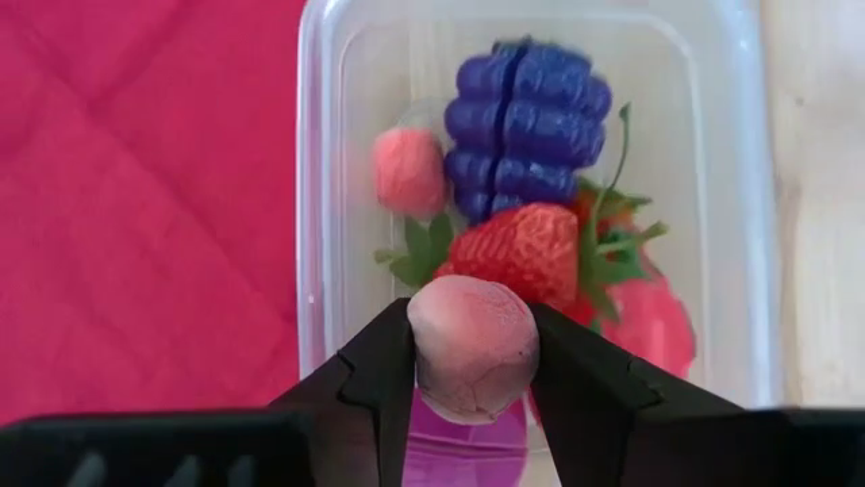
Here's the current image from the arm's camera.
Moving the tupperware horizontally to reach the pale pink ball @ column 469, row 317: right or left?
left

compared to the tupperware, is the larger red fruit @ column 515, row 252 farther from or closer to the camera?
closer

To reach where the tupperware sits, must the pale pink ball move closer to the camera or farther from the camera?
farther

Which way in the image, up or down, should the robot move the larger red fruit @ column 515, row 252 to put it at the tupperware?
up

